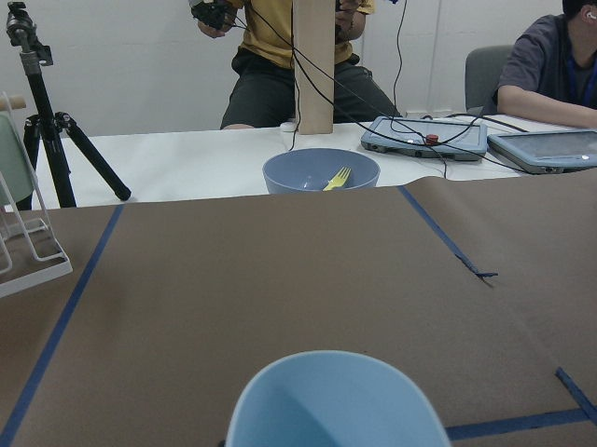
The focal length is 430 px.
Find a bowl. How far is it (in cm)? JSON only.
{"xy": [299, 169], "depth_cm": 79.1}
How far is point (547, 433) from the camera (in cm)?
29.1
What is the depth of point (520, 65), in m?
1.411
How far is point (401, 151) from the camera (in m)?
1.036
